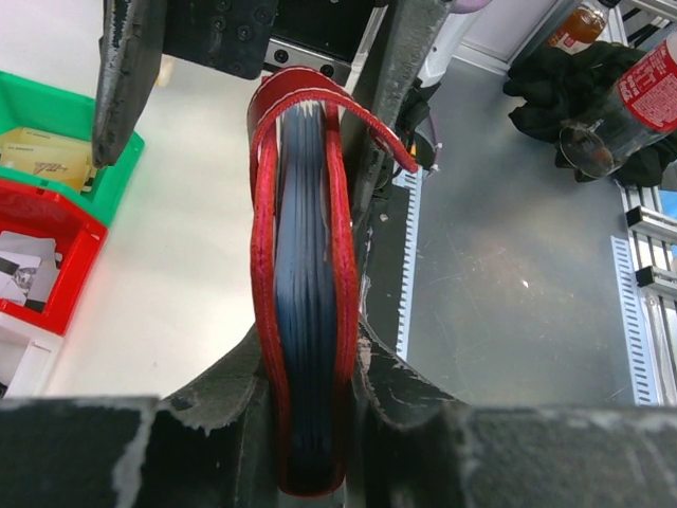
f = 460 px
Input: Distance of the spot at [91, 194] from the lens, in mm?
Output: About 483mm from the camera.
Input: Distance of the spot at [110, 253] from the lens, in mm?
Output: About 489mm from the camera.
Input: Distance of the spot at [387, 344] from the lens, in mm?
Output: About 548mm from the camera.
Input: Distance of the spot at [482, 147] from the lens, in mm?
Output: About 749mm from the camera.
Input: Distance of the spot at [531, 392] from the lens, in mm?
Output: About 585mm from the camera.
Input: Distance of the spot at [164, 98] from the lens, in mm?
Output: About 594mm from the camera.
